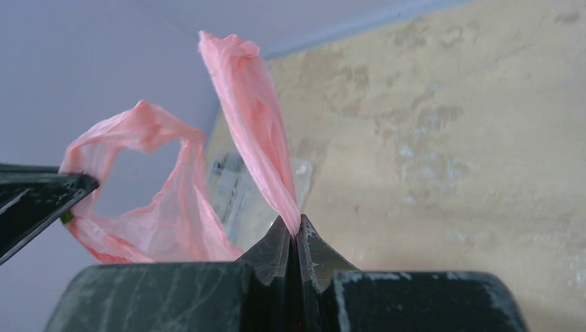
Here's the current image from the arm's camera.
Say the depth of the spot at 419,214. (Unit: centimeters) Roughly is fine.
38 centimeters

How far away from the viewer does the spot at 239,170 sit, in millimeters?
652 millimeters

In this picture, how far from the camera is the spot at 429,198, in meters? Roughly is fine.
0.38 meters

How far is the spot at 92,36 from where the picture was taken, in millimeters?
645 millimeters

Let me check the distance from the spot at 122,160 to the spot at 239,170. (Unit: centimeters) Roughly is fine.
29 centimeters

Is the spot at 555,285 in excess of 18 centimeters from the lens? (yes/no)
Yes

